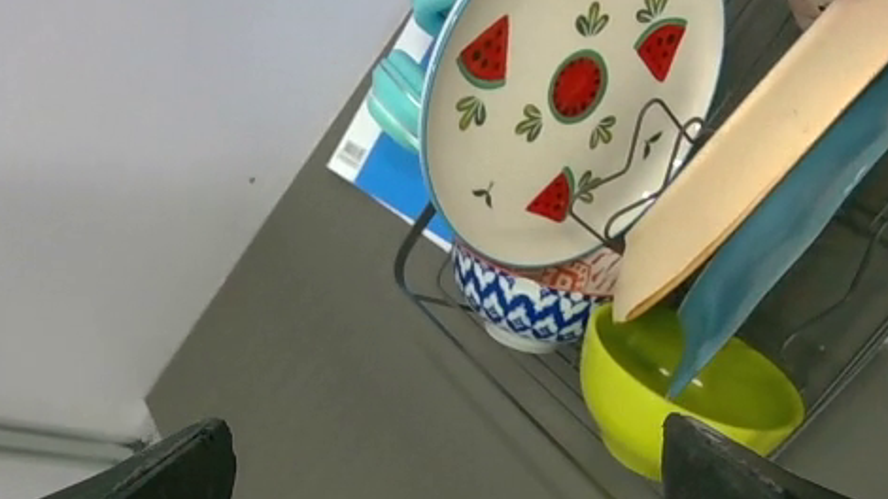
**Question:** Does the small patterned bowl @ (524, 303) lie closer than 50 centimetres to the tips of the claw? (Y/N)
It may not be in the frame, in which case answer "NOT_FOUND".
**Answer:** Y.

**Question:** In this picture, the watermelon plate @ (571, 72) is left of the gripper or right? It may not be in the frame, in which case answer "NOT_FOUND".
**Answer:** right

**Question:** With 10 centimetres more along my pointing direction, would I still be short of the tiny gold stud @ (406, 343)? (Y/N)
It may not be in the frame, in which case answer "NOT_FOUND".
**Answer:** NOT_FOUND

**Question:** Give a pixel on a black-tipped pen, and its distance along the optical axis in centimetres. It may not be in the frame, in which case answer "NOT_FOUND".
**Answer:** NOT_FOUND

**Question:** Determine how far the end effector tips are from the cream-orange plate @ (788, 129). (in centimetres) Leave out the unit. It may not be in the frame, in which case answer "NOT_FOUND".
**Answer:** 18.7

